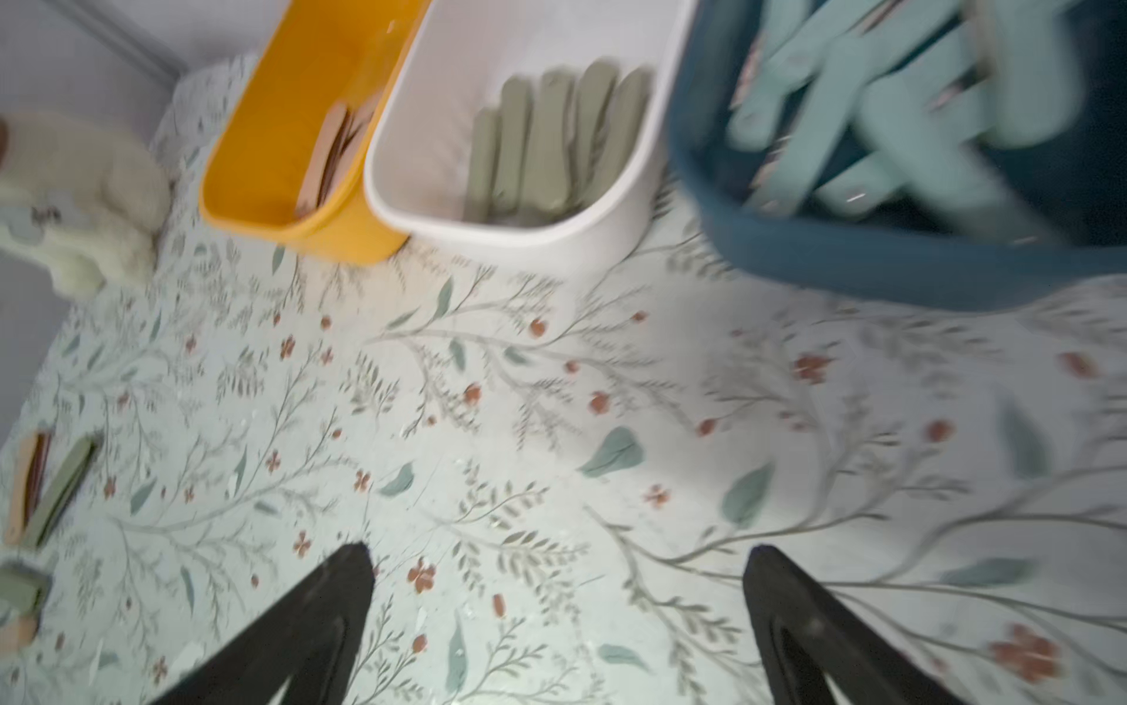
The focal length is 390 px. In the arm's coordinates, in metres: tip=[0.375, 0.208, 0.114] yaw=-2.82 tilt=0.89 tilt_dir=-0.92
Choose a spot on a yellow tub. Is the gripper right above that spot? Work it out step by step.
Yellow tub: at (338, 47)
Where the gripper would land: (639, 540)
Error right in the picture ≈ -0.236 m
Error up in the picture ≈ 0.367 m
Picture right, in the arm's axes = (cos(yaw), sin(yaw)) = (cos(-2.82), sin(-2.82)) = (-0.949, -0.316)
Picture up, in the arm's axes = (-sin(yaw), cos(yaw)) = (0.316, -0.949)
Move = error right × picture right + error up × picture up = -0.236 × (-0.949, -0.316) + 0.367 × (0.316, -0.949) = (0.340, -0.274) m
Goal = tip + move = (0.375, 0.208) + (0.340, -0.274) = (0.715, -0.066) m
Length of the move = √(0.340² + (-0.274)²) = 0.437 m
Lined up (within 0.02 m)? 0.437 ≥ 0.02, so no
